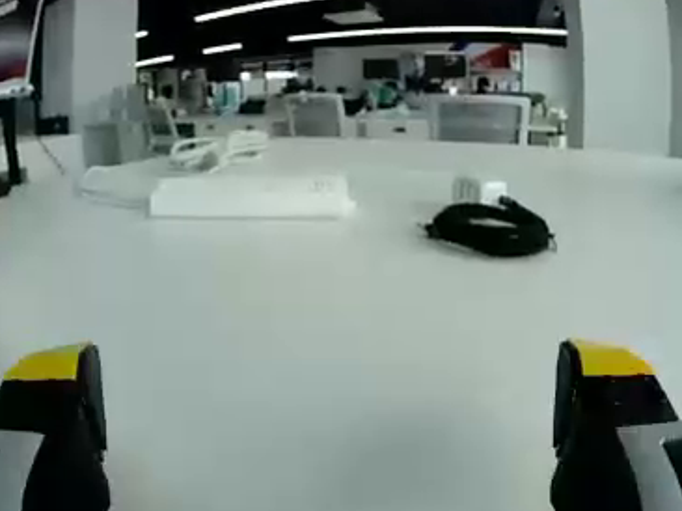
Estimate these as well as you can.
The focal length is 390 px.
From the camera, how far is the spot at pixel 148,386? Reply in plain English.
The camera sees the spot at pixel 148,386 at a depth of 152 millimetres.
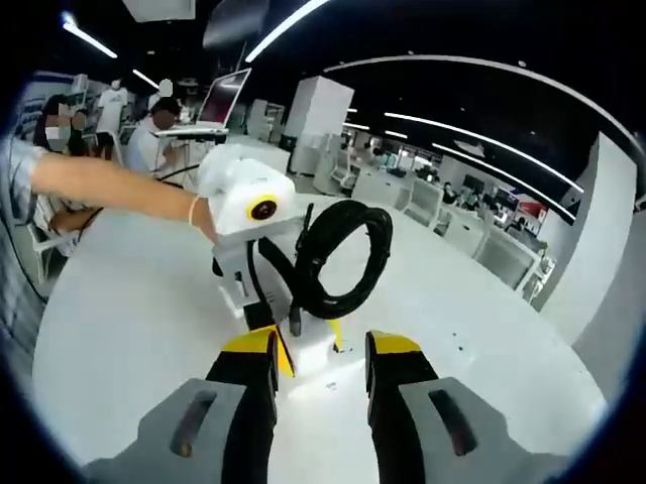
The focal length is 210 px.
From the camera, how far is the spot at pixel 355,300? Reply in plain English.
The camera sees the spot at pixel 355,300 at a depth of 163 millimetres.
